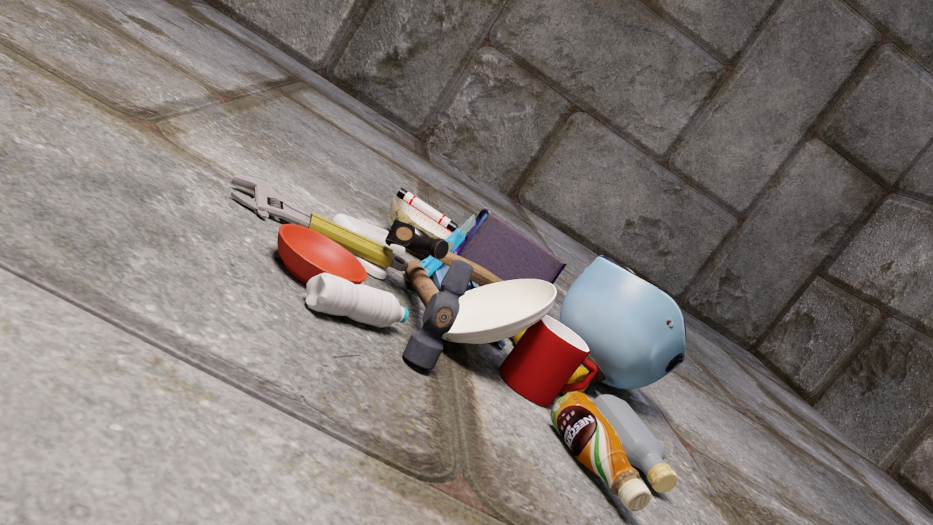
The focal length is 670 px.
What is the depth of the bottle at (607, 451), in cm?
80.2
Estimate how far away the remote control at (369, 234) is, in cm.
108.7
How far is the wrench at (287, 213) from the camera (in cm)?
95.2
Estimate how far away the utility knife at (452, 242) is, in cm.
115.2
